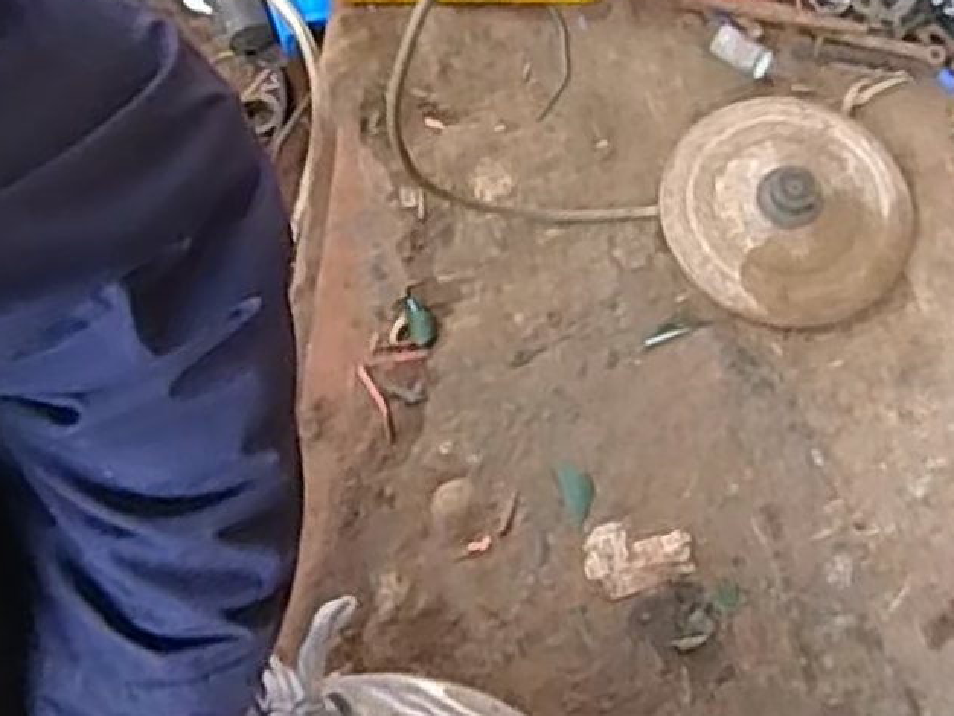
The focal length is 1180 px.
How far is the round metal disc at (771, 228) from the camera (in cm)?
68.6
